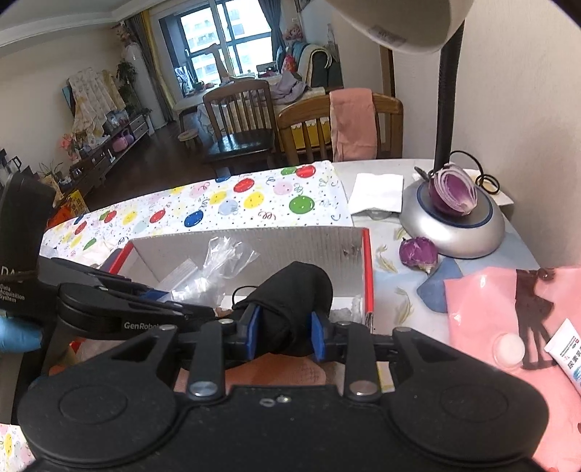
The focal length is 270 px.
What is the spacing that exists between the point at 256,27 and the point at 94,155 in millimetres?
3362

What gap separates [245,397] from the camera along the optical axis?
0.054 metres

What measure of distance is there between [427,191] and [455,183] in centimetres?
6.4

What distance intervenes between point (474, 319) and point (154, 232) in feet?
1.796

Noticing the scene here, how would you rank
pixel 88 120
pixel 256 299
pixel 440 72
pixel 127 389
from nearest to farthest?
1. pixel 127 389
2. pixel 256 299
3. pixel 440 72
4. pixel 88 120

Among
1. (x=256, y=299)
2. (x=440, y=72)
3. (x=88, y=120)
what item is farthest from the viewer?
(x=88, y=120)

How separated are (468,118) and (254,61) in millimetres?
4717

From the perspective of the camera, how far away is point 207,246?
28.6 centimetres

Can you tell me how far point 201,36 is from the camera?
353.6 centimetres

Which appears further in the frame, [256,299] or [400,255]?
[400,255]

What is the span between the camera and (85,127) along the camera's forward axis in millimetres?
2613

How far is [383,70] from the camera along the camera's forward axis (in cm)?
157.3

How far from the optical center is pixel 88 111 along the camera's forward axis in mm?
2619

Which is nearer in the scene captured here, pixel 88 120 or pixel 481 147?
pixel 481 147

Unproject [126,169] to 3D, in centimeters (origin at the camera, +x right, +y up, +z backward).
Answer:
(-213.8, 104.2, -306.5)

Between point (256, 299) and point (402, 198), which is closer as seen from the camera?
point (256, 299)

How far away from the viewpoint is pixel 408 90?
2.367 feet

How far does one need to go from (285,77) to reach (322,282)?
79.24 inches

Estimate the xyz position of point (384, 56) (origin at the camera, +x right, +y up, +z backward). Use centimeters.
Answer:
(70.6, 137.2, -149.0)

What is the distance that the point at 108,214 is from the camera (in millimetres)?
608

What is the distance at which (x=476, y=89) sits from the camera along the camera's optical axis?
381 mm

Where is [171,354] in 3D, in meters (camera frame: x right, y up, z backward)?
(-0.037, -0.035, -0.077)

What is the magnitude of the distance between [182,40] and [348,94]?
15.347 feet
